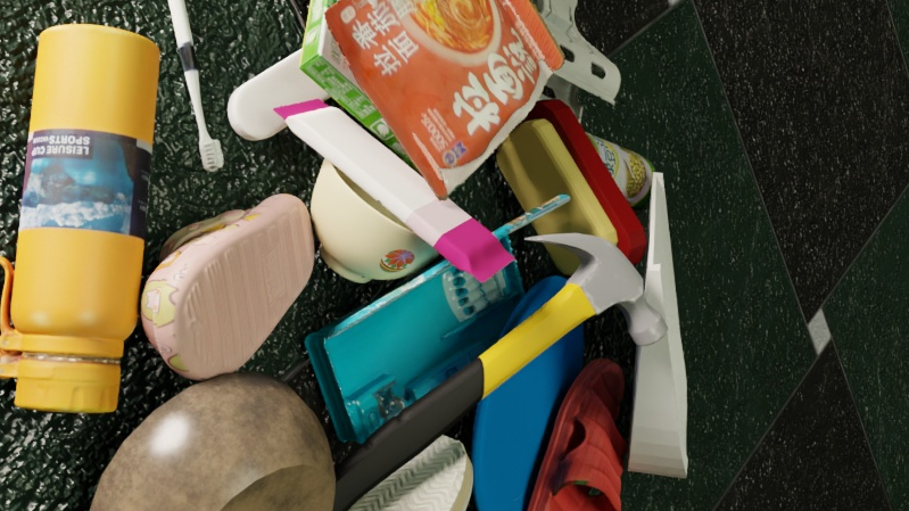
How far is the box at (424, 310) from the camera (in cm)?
84.1
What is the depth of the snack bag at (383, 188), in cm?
75.8
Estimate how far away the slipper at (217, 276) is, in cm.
71.5
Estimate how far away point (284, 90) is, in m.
0.80
